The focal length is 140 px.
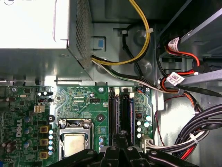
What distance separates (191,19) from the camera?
145mm

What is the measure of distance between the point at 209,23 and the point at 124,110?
0.142 m

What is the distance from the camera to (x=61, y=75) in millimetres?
169

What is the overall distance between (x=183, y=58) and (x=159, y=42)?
0.057m

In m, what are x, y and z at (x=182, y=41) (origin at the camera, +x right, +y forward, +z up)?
(0.085, 0.162, 0.052)

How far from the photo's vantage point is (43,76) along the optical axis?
17.4 centimetres

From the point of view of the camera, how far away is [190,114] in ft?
0.766

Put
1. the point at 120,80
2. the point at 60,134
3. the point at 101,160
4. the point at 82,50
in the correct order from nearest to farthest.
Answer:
1. the point at 101,160
2. the point at 82,50
3. the point at 60,134
4. the point at 120,80

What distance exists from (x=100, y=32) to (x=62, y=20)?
168 mm

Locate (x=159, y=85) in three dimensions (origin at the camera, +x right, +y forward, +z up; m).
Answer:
(0.072, 0.202, 0.000)

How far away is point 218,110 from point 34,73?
0.208 metres

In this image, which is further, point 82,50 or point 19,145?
point 19,145

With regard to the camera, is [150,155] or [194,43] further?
[194,43]

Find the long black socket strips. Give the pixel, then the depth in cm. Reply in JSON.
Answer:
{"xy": [113, 115], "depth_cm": 20.8}

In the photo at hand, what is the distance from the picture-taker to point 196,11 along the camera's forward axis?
0.136 m

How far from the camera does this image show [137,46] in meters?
0.234

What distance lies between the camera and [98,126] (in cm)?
20.9

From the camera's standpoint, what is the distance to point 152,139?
205 mm
